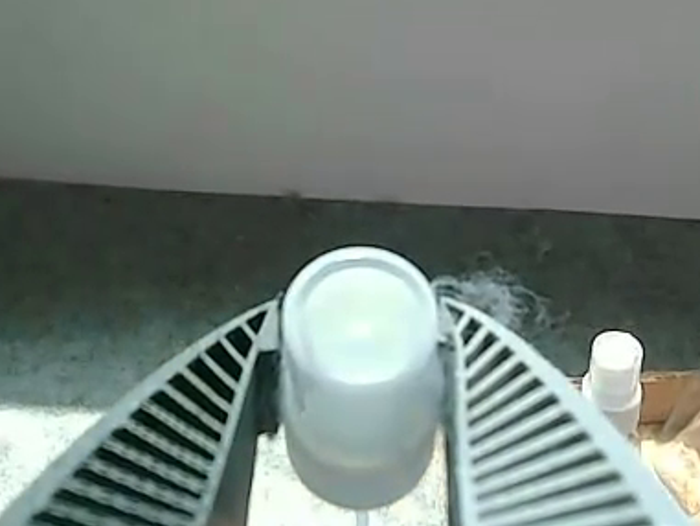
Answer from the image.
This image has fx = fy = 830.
1. What is the depth value of the point at (46, 192), in m? Digits only.
0.53
2. What is the depth value of the point at (594, 85), in m? Digits only.
0.46
3. What is the depth value of the point at (642, 57), in m? Digits only.
0.45
